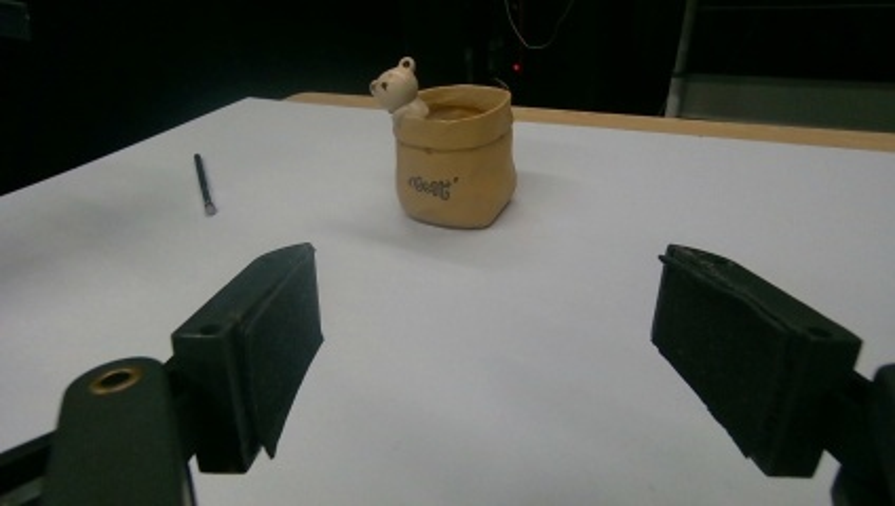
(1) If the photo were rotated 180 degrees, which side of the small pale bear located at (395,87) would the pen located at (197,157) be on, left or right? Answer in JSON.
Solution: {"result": "right"}
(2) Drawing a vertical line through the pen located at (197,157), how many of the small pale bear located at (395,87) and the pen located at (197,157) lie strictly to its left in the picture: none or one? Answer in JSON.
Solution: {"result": "none"}
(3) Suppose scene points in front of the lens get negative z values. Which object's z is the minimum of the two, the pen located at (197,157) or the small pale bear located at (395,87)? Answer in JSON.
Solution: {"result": "the pen"}
